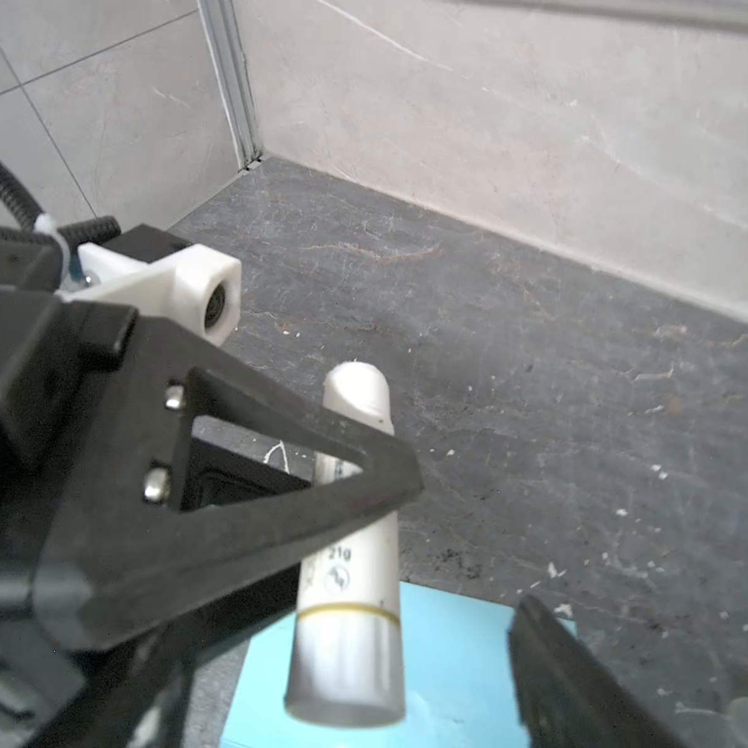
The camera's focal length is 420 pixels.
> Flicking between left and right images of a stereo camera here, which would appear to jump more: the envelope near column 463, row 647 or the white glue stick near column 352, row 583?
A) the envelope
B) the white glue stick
B
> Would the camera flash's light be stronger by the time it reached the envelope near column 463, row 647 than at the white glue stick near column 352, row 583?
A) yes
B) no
B
